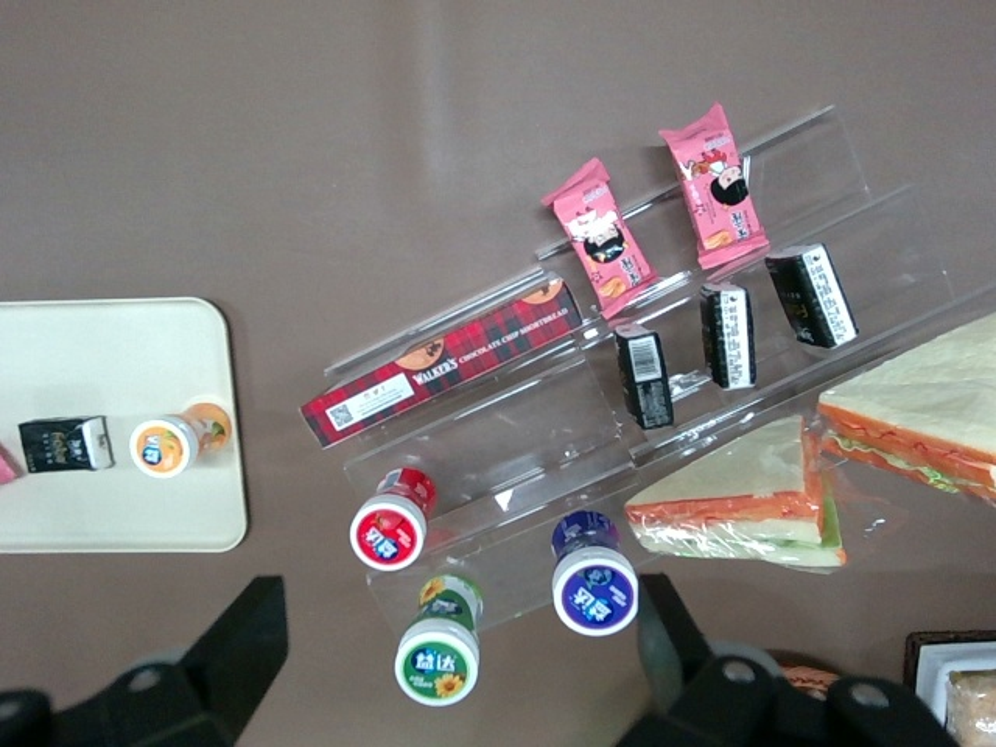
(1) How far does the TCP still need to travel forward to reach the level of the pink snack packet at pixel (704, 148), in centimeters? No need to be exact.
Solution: 36 cm
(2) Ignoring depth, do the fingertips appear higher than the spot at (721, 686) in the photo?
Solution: yes
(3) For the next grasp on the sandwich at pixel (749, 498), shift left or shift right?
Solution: right
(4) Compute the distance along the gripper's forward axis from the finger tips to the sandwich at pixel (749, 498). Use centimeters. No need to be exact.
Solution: 21 cm
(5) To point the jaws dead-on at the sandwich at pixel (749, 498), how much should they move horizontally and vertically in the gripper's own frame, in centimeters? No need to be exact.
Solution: 16 cm right / 5 cm down
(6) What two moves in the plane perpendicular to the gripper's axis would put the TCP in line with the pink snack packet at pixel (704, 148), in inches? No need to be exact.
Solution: 7 in right / 8 in up
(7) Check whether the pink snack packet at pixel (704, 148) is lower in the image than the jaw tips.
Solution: no
